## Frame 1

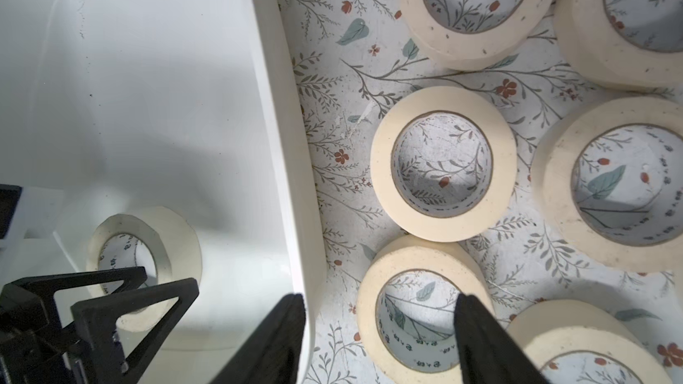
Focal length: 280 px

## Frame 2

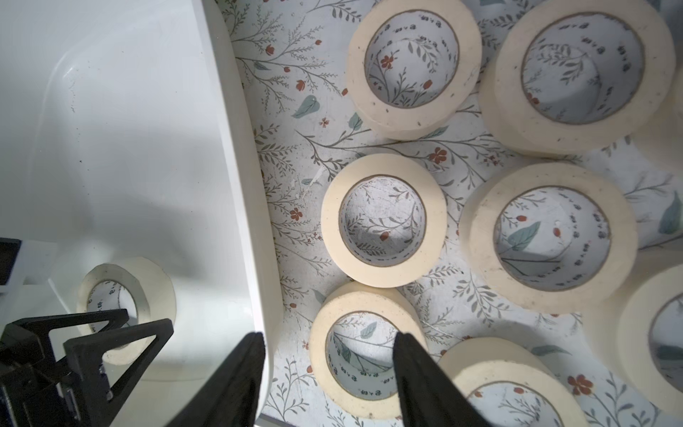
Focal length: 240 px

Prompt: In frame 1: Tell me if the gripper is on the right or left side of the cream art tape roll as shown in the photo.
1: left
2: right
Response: 1

